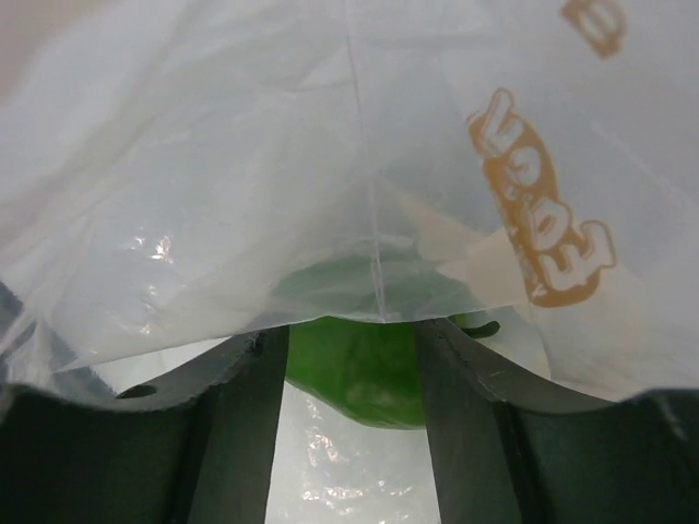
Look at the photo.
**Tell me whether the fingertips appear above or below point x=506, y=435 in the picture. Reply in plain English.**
In the picture, the fingertips are above point x=506, y=435.

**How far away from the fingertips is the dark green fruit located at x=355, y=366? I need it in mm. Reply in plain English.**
The dark green fruit located at x=355, y=366 is located 26 mm from the end effector's fingertips.

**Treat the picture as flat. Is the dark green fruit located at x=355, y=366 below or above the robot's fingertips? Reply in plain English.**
The dark green fruit located at x=355, y=366 appears below the robot's fingertips in the picture.

